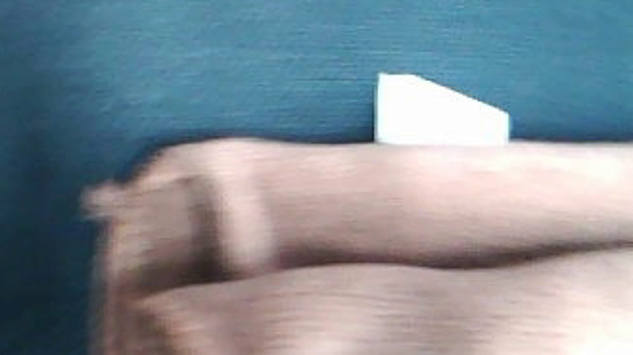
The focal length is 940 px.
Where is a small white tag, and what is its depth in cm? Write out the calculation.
Location: (442, 112)
Opposite edges: (442, 87), (442, 144)
Span in the image = 144 - 87 = 57 px
Physical span ≈ 1.2 cm
Depth = focal length · physical span / span in the image = 940 · 1.2 / 57 = 19.8 cm
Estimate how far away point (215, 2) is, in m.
0.171
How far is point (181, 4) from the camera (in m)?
0.168
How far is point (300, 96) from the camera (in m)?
0.177
